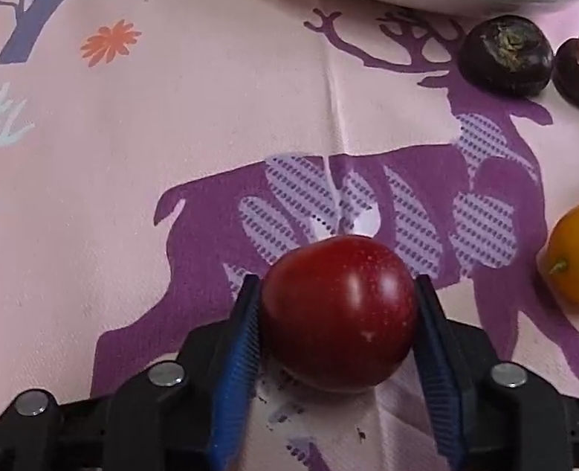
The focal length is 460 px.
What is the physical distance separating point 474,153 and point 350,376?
105 millimetres

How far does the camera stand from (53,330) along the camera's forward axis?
12.7 cm

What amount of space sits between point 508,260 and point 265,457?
9.7cm

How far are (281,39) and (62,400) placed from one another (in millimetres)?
173

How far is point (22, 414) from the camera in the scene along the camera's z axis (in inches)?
2.76

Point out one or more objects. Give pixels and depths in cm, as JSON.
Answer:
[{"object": "dark red plum", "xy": [340, 315], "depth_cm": 9.6}]

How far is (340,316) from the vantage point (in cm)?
9.6

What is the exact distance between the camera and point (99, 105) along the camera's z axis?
178 mm

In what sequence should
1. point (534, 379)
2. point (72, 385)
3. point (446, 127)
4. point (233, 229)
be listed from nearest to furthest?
1. point (534, 379)
2. point (72, 385)
3. point (233, 229)
4. point (446, 127)

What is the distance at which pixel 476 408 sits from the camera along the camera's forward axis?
0.241ft

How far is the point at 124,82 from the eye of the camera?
7.29 inches

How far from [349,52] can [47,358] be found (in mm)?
173

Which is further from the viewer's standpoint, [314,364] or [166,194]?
[166,194]

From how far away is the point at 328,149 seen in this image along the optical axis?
0.539ft

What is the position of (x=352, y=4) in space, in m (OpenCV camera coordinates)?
(0.032, -0.122, 0.218)

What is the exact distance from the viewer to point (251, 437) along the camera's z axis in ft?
0.372

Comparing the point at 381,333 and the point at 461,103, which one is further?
the point at 461,103

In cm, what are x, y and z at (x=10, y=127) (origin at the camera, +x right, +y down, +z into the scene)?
(-12.6, -4.3, 17.3)
